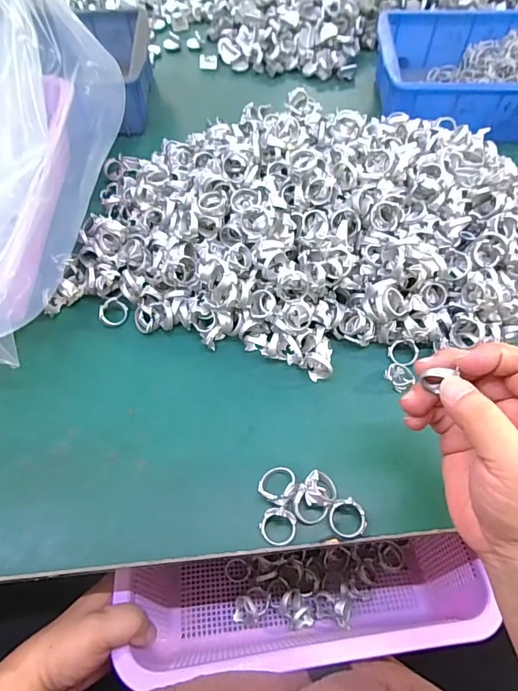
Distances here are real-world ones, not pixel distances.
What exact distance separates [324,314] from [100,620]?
0.910 ft

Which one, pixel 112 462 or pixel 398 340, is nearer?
pixel 112 462

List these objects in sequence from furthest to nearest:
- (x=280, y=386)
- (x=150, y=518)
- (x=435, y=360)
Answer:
1. (x=280, y=386)
2. (x=150, y=518)
3. (x=435, y=360)

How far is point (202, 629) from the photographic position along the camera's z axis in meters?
0.387

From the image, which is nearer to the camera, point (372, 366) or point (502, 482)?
point (502, 482)

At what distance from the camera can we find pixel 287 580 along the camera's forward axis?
401 millimetres

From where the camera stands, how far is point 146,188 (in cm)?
41.1

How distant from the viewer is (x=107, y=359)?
1.221 ft

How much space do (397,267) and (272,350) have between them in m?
0.120

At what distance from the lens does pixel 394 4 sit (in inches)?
23.52

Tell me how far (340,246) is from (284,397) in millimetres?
133

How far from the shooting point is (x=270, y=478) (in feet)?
1.038

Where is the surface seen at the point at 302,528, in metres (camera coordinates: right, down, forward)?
(0.030, 0.125, 0.297)

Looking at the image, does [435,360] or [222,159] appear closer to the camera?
[435,360]

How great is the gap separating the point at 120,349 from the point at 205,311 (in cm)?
8.4

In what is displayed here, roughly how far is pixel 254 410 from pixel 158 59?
55.4 centimetres

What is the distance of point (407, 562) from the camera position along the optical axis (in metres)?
0.424

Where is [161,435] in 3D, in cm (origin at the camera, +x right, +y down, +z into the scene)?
(-7.6, 7.0, 33.9)

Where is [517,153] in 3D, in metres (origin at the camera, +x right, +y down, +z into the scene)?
(0.304, -0.226, 0.501)

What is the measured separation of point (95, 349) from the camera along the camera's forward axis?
37.5 cm

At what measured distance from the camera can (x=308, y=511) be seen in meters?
0.304

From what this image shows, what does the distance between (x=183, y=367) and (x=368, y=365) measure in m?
0.155

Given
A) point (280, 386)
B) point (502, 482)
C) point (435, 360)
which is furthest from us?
point (280, 386)
